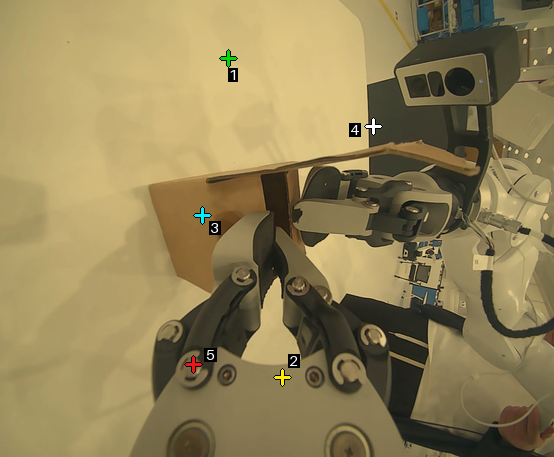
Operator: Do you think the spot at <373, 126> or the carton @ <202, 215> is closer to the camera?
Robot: the carton @ <202, 215>
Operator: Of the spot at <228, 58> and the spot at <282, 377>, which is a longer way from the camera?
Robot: the spot at <228, 58>
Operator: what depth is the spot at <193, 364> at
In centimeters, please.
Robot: 6.2 cm
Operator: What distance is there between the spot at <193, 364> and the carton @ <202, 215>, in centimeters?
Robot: 8.2 cm
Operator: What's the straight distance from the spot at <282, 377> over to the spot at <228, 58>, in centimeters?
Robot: 25.2 cm
